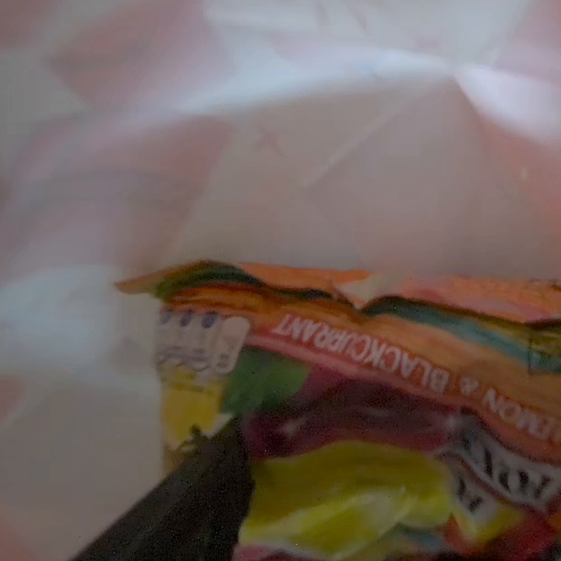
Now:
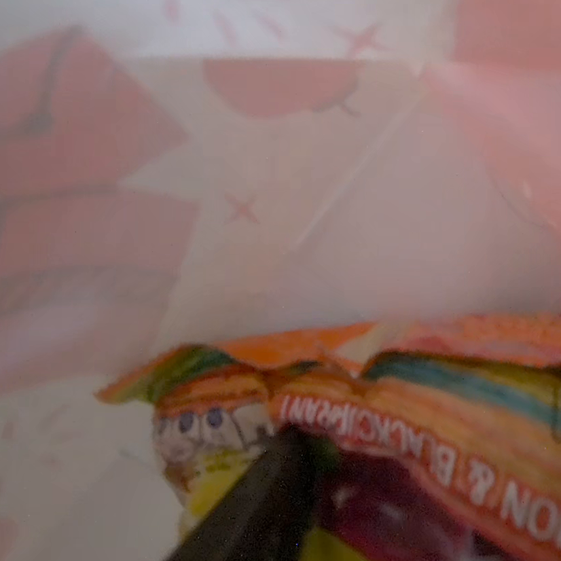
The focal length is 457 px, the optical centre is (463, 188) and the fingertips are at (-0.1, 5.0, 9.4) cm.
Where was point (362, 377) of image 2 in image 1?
[363, 311]
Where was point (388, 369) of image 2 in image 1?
[390, 309]
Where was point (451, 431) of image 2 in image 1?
[445, 359]
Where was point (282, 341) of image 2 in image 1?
[293, 271]
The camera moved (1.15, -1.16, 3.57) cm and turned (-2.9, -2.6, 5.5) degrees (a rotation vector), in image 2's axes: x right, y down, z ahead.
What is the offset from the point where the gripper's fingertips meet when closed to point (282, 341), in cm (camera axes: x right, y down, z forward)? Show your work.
In image 1: (293, 271)
Lens distortion: small
With the camera's turn undone = (293, 271) rotated by (2.9, 2.6, -5.5) degrees = (325, 261)
Parallax in y = 261 − 341 = -80 px
Pixels from centre = 261 − 188 = 73 px
Depth = (focal length × move down − pixels from centre × move ahead) / parallax = (457 × (-1.16) − 73 × 3.57) / (-80) = (-530.12 − 260.61) / (-80) = -790.73 / (-80) = 9.9 cm
Right of the camera ≈ -3.9 cm
Down from the camera ≈ 3.1 cm
Offset = (right, down, depth) − fingertips = (-3.9, 3.1, 9.9) − (-0.1, 5.0, 9.4) = (-3.8, -1.9, 0.5) cm
Is that point where the fingertips would close? maybe
